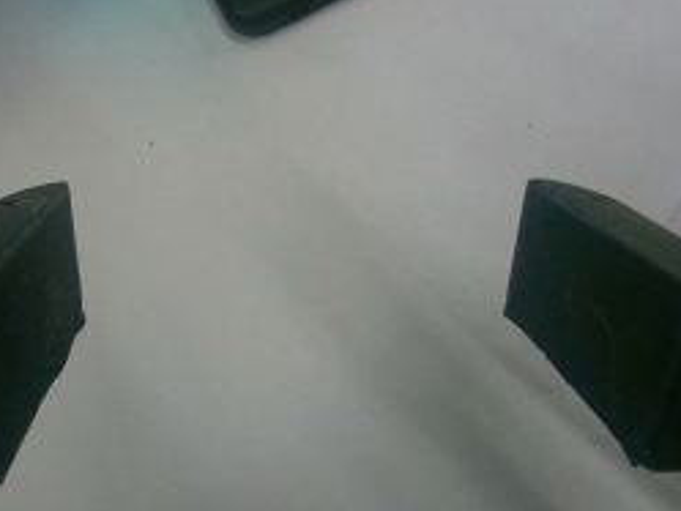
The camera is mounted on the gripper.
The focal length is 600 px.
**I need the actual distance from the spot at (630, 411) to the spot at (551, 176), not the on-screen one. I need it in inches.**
3.5 inches

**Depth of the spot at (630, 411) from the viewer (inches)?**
3.3 inches

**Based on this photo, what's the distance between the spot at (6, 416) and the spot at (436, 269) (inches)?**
4.2 inches

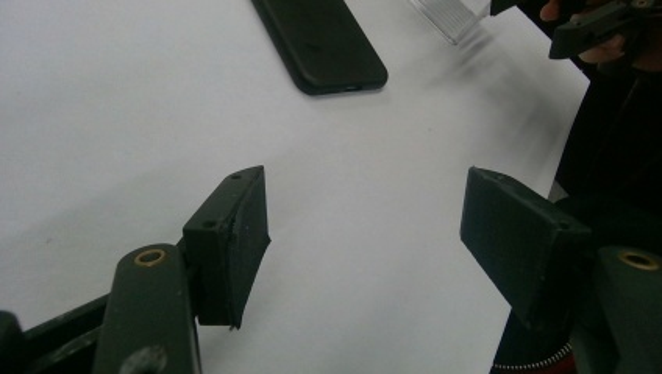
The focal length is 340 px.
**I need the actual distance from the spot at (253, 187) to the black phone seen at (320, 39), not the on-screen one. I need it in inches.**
6.7 inches

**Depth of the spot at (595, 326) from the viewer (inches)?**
2.6 inches

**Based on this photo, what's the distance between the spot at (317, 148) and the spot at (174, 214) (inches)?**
3.4 inches

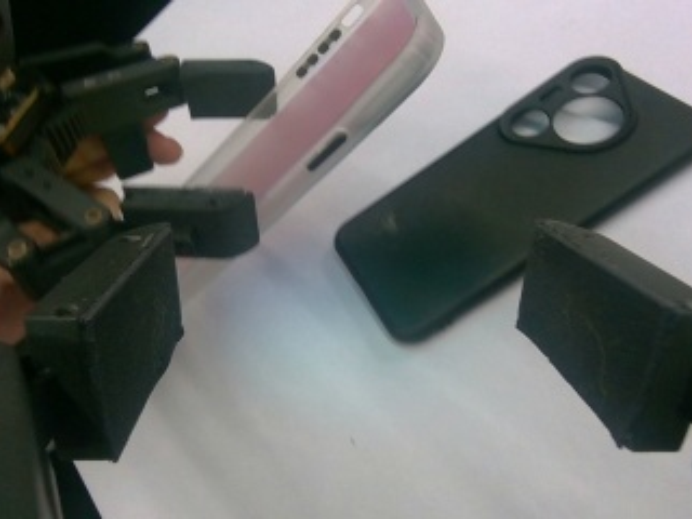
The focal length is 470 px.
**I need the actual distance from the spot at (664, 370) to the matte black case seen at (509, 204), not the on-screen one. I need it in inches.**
6.2 inches

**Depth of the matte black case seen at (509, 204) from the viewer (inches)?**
8.7 inches

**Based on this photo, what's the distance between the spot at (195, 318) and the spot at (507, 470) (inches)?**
7.0 inches

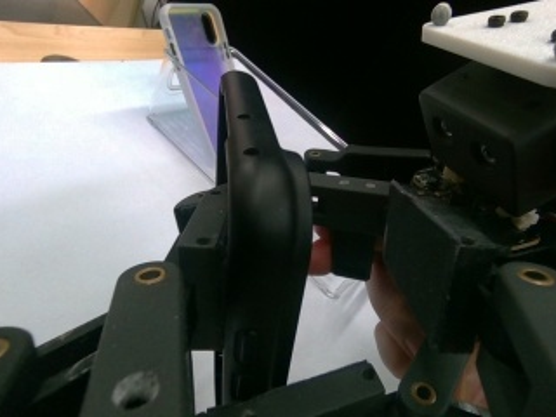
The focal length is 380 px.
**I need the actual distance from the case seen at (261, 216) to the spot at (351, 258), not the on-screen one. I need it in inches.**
3.7 inches

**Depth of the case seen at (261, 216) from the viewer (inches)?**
2.9 inches

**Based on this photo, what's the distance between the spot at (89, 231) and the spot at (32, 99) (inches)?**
5.7 inches

